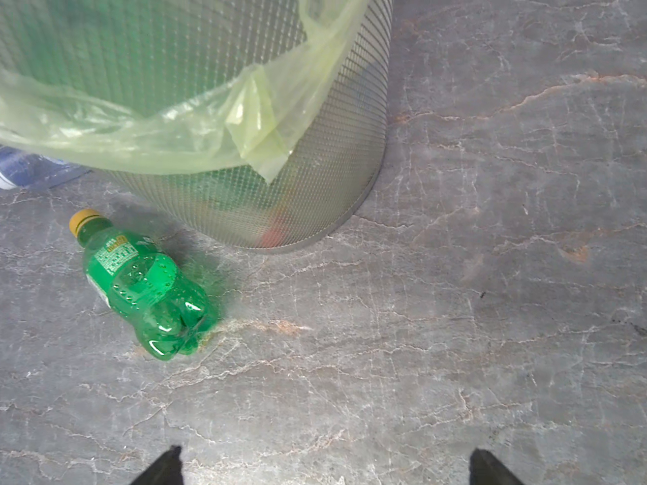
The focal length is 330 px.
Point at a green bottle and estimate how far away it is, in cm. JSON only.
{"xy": [141, 287], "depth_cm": 26.1}
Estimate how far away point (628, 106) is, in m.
0.275
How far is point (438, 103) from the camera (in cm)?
30.8
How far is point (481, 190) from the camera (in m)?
0.283
